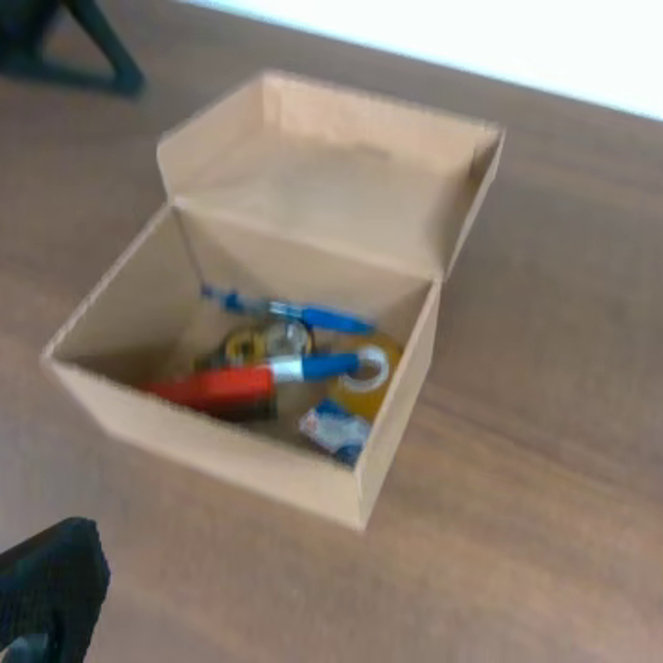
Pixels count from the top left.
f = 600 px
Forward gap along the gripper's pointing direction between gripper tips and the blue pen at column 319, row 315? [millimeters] Close to 328 millimeters.
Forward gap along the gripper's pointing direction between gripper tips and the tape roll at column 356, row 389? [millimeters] Close to 289 millimeters.
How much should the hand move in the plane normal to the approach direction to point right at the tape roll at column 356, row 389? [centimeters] You'd move 2.6 centimeters left and 13.9 centimeters down.
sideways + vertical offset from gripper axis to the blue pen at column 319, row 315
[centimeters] Go 5.4 centimeters left and 10.1 centimeters down.
